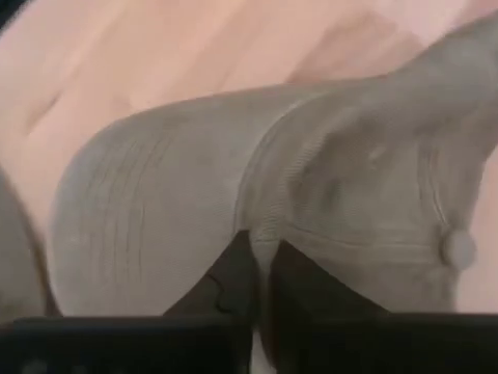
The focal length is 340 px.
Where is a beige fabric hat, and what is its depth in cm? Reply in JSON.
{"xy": [387, 164], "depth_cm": 14.5}
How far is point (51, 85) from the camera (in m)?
0.187
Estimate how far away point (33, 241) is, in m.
0.173
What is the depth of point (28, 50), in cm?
19.1
